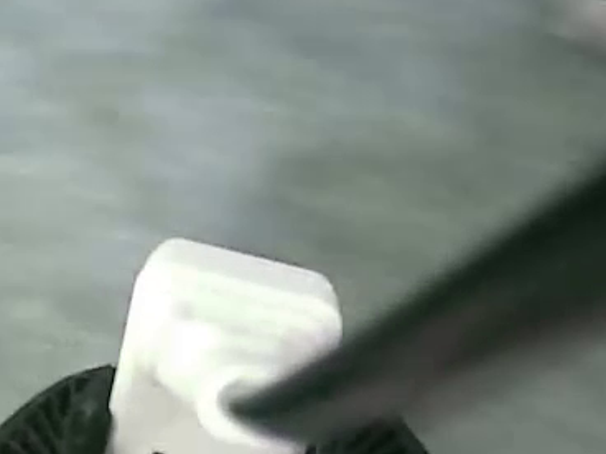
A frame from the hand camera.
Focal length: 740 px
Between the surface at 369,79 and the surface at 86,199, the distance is 6.3 cm.
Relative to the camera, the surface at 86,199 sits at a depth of 15.0 cm.
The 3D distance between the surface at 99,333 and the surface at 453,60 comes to 9.2 cm.
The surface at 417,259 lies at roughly 16.1 cm from the camera.
